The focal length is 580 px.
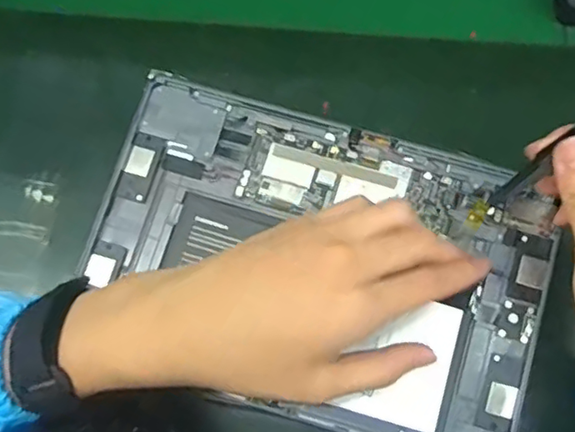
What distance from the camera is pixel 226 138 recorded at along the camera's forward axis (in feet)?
1.162

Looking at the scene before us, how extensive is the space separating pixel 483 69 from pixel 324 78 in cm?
11.4

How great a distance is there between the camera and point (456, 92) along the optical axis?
40.3cm

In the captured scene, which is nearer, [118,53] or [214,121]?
[214,121]

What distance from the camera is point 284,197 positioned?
0.342 m

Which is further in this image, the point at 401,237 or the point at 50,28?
the point at 50,28

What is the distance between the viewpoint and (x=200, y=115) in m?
0.359

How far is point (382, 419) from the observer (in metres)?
0.308

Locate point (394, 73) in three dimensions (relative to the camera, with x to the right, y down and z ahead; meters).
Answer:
(0.079, -0.102, 0.417)

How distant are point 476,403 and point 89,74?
36.8 centimetres

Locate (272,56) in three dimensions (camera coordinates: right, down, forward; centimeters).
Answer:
(-0.8, -11.6, 43.5)

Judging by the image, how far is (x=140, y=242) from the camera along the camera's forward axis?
34.8 cm

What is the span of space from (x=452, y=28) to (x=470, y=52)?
0.023 m

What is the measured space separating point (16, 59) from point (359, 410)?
0.378 metres

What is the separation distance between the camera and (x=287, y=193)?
34.2cm

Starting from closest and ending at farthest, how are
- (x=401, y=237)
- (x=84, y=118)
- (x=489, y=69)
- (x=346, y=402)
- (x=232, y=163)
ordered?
(x=401, y=237), (x=346, y=402), (x=232, y=163), (x=489, y=69), (x=84, y=118)

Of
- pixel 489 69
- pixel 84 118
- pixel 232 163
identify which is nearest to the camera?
pixel 232 163

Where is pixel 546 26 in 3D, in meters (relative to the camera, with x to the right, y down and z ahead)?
(0.193, -0.141, 0.418)

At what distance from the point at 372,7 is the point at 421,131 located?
0.106 m

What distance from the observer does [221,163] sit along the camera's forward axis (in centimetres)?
35.2

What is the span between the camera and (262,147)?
0.349 m

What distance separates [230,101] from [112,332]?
15.6 centimetres
